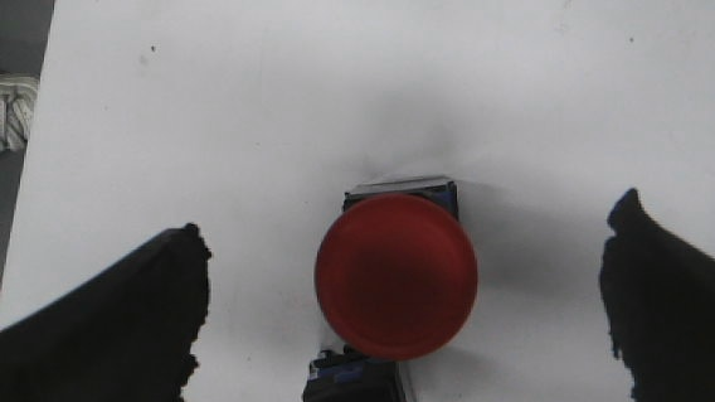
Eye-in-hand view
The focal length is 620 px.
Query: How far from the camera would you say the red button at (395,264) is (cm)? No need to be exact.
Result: I'd estimate 14 cm.
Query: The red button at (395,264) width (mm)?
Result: About 38 mm.
